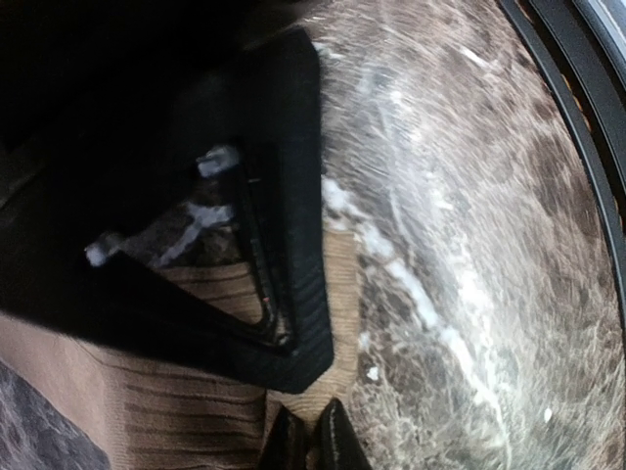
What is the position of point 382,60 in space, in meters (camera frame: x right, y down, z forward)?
(0.027, -0.060, 0.103)

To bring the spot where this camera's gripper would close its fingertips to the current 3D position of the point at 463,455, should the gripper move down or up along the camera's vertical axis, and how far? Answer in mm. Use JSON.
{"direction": "down", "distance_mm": 22}

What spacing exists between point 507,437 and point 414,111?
118mm

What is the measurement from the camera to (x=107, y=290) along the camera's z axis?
0.141 feet

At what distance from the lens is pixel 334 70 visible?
0.343 feet

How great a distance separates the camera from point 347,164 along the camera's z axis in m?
0.102

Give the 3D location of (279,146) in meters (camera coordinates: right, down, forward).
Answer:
(-0.004, -0.015, 0.053)

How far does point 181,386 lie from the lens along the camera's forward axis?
0.327 feet

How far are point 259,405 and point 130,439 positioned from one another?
2.22 inches

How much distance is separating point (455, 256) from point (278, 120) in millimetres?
72

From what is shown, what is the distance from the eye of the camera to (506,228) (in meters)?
0.095

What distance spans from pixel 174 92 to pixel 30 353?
5.78 inches

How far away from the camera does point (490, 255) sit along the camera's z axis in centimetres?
9.5

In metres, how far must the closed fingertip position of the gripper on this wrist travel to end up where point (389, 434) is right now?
0.028

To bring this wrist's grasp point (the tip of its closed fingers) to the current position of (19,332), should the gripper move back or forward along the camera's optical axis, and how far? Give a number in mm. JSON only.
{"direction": "forward", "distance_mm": 19}

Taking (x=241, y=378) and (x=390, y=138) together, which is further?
(x=390, y=138)

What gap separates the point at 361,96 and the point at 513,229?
66 millimetres

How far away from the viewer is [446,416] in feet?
0.305

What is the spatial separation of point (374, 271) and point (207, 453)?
0.085 m

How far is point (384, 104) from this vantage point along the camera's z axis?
0.334 feet

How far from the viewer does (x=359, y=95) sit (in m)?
0.103

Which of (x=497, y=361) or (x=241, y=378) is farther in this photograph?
(x=497, y=361)

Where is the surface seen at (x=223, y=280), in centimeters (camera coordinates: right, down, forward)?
(-2.5, 1.4, 10.2)

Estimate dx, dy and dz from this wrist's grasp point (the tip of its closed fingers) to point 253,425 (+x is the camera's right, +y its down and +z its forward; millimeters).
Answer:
(-19, 7, 5)

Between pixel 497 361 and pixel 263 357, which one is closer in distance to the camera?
pixel 263 357
